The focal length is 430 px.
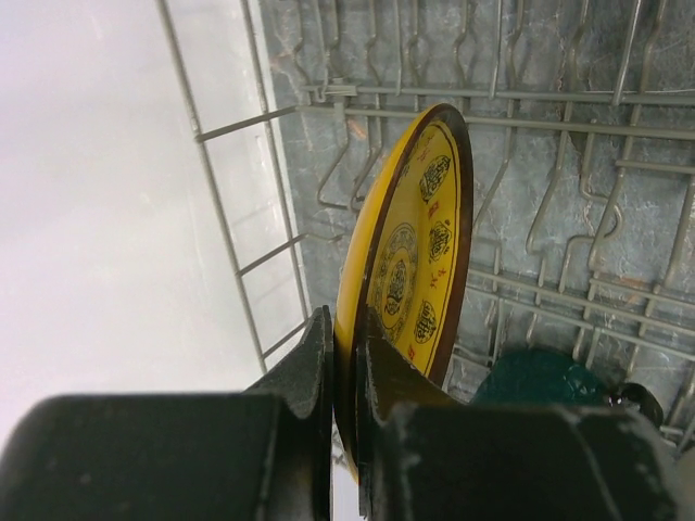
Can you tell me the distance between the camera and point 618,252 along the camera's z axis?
0.232 m

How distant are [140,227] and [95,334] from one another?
3.28 inches

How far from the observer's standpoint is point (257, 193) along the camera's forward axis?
1.247ft

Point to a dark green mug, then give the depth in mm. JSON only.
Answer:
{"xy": [538, 378], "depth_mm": 264}

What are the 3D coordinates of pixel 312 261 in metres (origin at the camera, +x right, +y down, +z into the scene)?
(-0.039, -0.001, 0.398)

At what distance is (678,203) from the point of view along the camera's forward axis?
0.204 metres

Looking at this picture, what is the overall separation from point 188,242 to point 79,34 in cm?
15.5

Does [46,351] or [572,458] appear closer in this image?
[572,458]

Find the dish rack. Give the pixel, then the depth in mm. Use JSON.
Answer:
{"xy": [565, 109], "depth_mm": 212}

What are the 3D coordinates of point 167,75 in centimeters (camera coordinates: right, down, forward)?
(-12.9, -13.0, 29.3)

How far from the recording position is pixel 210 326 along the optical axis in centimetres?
38.4

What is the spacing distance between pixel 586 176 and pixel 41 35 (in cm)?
30.7

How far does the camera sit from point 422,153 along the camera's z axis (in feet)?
0.581

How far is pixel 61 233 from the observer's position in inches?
10.55

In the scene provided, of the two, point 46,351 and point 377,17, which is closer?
point 377,17

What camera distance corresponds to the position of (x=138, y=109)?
285 millimetres

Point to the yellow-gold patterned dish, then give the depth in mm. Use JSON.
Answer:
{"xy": [418, 232], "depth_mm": 203}

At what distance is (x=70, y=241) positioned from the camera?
0.897ft

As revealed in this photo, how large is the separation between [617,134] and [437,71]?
10.2 cm

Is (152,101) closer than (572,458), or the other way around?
(572,458)
